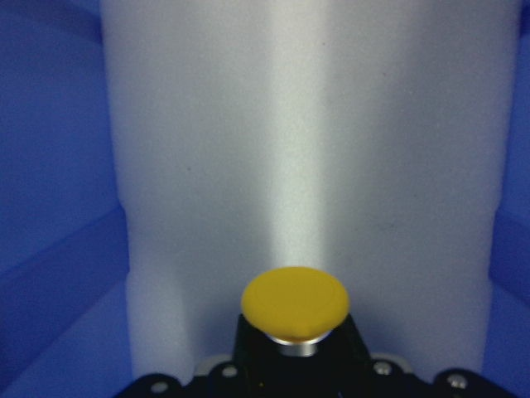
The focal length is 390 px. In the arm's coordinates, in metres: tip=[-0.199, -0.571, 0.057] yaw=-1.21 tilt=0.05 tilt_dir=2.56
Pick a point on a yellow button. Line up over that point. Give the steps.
Yellow button: pixel (296, 302)
Spot straight below the gripper: (295, 337)
Gap right in the image: about 0.001 m
Gap up in the image: about 0.020 m
Image right, in the arm's axes = (cos(yaw), sin(yaw)) = (cos(-1.21), sin(-1.21)) = (0.353, -0.936)
Image up, in the arm's axes = (-sin(yaw), cos(yaw)) = (0.936, 0.353)
Move = gap right * image right + gap up * image up = 0.001 * (0.353, -0.936) + 0.020 * (0.936, 0.353) = (0.019, 0.006) m
New position = tip + move = (-0.199, -0.571) + (0.019, 0.006) = (-0.180, -0.565) m
Length of the move = sqrt(0.019^2 + 0.006^2) = 0.01992 m
Lined up before the move (within 0.02 m)? 0.01992 < 0.02, so yes
